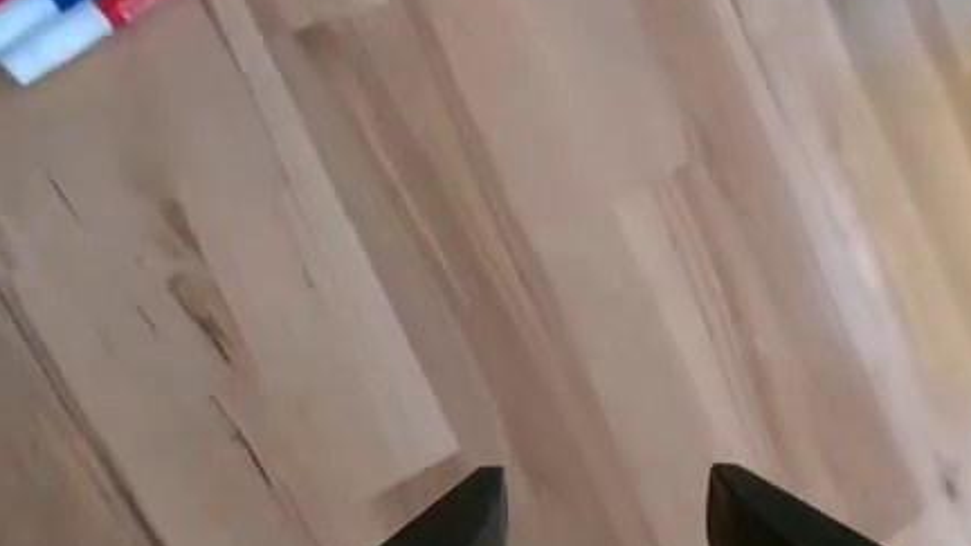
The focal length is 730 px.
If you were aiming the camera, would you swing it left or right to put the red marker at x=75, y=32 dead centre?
Left.
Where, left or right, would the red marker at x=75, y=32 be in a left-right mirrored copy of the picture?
Right.
